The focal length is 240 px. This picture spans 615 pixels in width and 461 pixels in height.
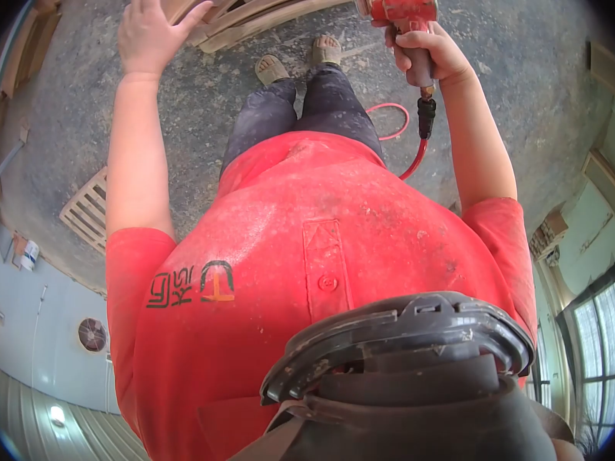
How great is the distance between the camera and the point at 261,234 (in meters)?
0.167

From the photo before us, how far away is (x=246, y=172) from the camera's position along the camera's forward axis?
1.117 ft

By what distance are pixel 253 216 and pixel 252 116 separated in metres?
0.466

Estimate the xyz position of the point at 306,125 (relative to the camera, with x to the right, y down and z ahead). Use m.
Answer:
(-0.002, -0.225, 0.472)

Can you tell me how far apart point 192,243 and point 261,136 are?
0.356 m

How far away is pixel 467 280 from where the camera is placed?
0.488ft

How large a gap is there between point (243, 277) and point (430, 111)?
0.332 m

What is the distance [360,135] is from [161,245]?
1.341 ft

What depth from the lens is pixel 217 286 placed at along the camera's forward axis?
0.148 m

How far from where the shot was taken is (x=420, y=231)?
0.168 metres

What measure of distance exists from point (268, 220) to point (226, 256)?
0.041 metres

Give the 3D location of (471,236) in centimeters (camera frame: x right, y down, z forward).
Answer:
(15.5, 0.5, 18.5)

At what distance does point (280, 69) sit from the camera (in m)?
0.820

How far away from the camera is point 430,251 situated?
0.163 metres

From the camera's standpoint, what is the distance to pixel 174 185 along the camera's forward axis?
51.76 inches

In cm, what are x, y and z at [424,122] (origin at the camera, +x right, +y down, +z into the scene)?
(17.9, -16.6, 30.3)

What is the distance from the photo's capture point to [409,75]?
0.241 metres

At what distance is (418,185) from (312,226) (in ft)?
5.185
